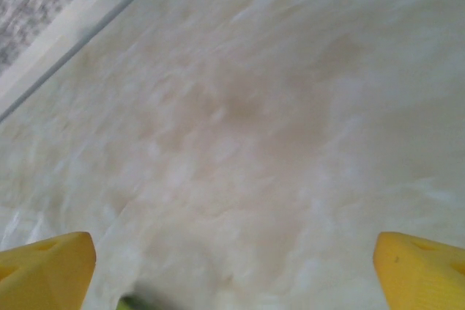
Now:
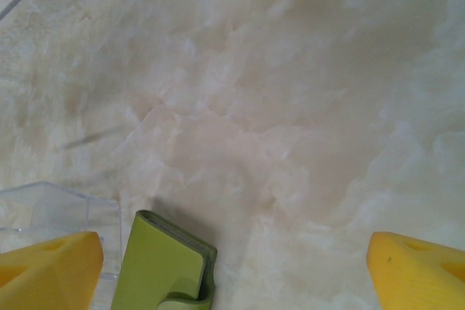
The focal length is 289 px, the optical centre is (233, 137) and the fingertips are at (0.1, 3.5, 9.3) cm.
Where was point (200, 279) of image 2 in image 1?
out of view
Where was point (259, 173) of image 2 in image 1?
[217, 254]
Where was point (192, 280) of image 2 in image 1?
out of view
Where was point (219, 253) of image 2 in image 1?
out of view
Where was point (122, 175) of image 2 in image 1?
[103, 269]
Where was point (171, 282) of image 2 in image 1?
out of view
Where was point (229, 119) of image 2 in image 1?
[189, 208]
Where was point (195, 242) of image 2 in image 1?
out of view
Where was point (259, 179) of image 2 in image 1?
[218, 259]
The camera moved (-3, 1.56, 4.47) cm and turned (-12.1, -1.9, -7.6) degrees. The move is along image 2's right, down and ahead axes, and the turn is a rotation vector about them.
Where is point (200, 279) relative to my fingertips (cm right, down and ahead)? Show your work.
Match in image 1: out of view, so can't triangulate
Depth by eye ≈ 18.4 cm
Right of the camera = (x - centre x) * depth / focal length = (200 - 233) * 18.4 / 289 = -2.1 cm
Down from the camera = (y - centre y) * depth / focal length = (279 - 137) * 18.4 / 289 = 9.0 cm
From the fingertips = (right, down, depth) - fingertips = (-2.1, 9.0, 18.4) - (0.1, 3.5, 9.3) = (-2.2, 5.5, 9.1) cm
If I closed now, would that point be between the fingertips? no
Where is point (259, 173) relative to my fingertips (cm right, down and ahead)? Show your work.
Match in image 1: (217, 254)
Lens distortion: small
Without the rotation = (217, 254) rotated by (12.1, 1.9, 7.6) degrees = (217, 185)
Disparity in x = 217 - 259 = -42 px
Pixels from centre = 217 - 233 = -16 px
Depth = (focal length * move right - pixels from centre * move ahead) / disparity = (289 * (-3) - (-16) * 4.47) / (-42) = (-867 - (-71.52)) / (-42) = -795.48 / (-42) = 18.9 cm
Right of the camera = (x - centre x) * depth / focal length = (259 - 233) * 18.9 / 289 = 1.7 cm
Down from the camera = (y - centre y) * depth / focal length = (173 - 137) * 18.9 / 289 = 2.4 cm
From the fingertips = (right, down, depth) - fingertips = (1.7, 2.4, 18.9) - (0.1, 3.5, 9.3) = (1.6, -1.1, 9.6) cm
If I closed now, would that point be between the fingertips? no
